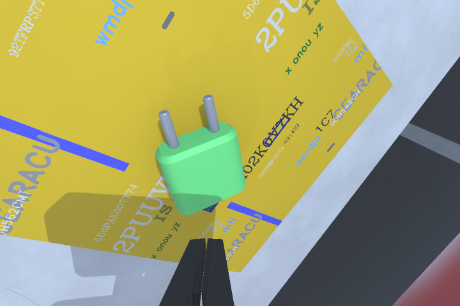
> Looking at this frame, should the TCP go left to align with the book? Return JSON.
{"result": true}
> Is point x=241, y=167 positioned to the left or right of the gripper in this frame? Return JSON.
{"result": "right"}
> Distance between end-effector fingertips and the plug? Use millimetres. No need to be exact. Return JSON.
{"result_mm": 33}
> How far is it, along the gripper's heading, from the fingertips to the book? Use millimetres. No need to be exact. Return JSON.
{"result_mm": 21}
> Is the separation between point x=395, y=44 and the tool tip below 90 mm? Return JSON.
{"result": false}
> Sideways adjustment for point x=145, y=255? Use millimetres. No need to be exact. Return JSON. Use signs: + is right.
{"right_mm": -38}
